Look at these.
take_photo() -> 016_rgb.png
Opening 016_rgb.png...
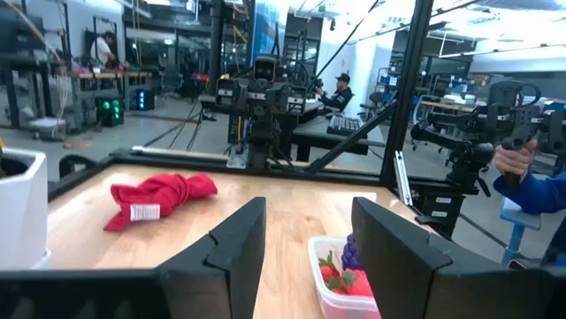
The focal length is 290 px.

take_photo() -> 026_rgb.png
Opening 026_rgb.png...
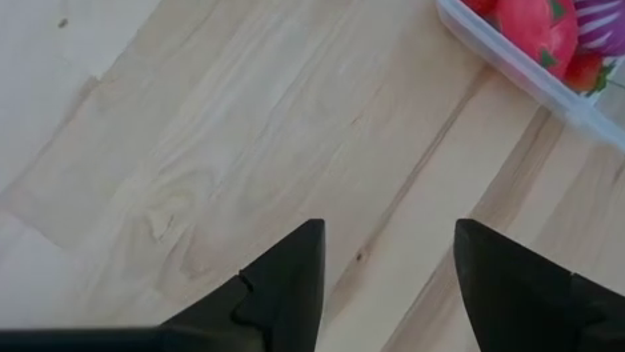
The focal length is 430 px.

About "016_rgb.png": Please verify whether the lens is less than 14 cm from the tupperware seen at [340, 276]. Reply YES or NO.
NO.
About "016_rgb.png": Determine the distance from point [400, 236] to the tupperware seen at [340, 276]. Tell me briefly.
Around 30.0 cm.
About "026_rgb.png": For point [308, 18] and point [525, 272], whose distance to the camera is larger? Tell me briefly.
Point [308, 18], I'd say.
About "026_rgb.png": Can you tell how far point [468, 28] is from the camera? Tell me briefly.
The camera is 22.5 cm from point [468, 28].
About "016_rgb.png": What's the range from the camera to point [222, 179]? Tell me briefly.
73.3 cm or so.
